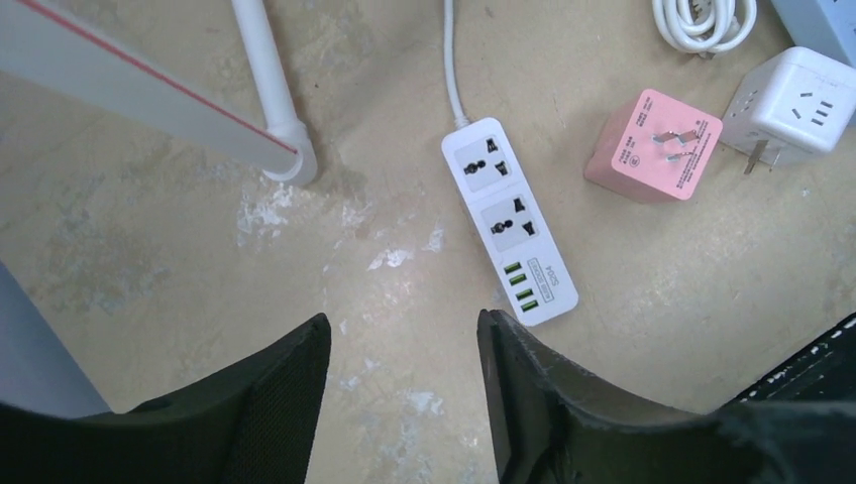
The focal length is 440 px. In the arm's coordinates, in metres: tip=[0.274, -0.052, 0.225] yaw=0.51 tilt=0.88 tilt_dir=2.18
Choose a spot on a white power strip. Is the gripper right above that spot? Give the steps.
White power strip: at (486, 168)
Where the gripper would land: (450, 282)
Error right in the picture ≈ 0.028 m
Error up in the picture ≈ 0.087 m
Picture right, in the arm's axes = (cos(yaw), sin(yaw)) = (cos(0.51), sin(0.51)) = (0.873, 0.488)
Picture up, in the arm's axes = (-sin(yaw), cos(yaw)) = (-0.488, 0.873)
Move = error right × picture right + error up × picture up = 0.028 × (0.873, 0.488) + 0.087 × (-0.488, 0.873) = (-0.018, 0.090) m
New position = tip + move = (0.274, -0.052) + (-0.018, 0.090) = (0.256, 0.038) m
Length of the move = √((-0.018)² + 0.090²) = 0.092 m
Lined up (within 0.02 m)? 0.092 ≥ 0.02, so no
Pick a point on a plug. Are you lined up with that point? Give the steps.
Plug: at (658, 135)
Where the gripper would land: (450, 282)
Error right in the picture ≈ 0.142 m
Error up in the picture ≈ 0.103 m
Picture right, in the arm's axes = (cos(yaw), sin(yaw)) = (cos(0.51), sin(0.51)) = (0.873, 0.488)
Picture up, in the arm's axes = (-sin(yaw), cos(yaw)) = (-0.488, 0.873)
Move = error right × picture right + error up × picture up = 0.142 × (0.873, 0.488) + 0.103 × (-0.488, 0.873) = (0.074, 0.159) m
New position = tip + move = (0.274, -0.052) + (0.074, 0.159) = (0.348, 0.107) m
Length of the move = √(0.074² + 0.159²) = 0.175 m
Lined up (within 0.02 m)? 0.175 ≥ 0.02, so no
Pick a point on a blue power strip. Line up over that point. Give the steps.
Blue power strip: at (819, 20)
Where the gripper would land: (450, 282)
Error right in the picture ≈ 0.260 m
Error up in the picture ≈ 0.188 m
Picture right, in the arm's axes = (cos(yaw), sin(yaw)) = (cos(0.51), sin(0.51)) = (0.873, 0.488)
Picture up, in the arm's axes = (-sin(yaw), cos(yaw)) = (-0.488, 0.873)
Move = error right × picture right + error up × picture up = 0.260 × (0.873, 0.488) + 0.188 × (-0.488, 0.873) = (0.135, 0.291) m
New position = tip + move = (0.274, -0.052) + (0.135, 0.291) = (0.409, 0.239) m
Length of the move = √(0.135² + 0.291²) = 0.321 m
Lined up before moving (within 0.02 m)? 0.321 ≥ 0.02, so no
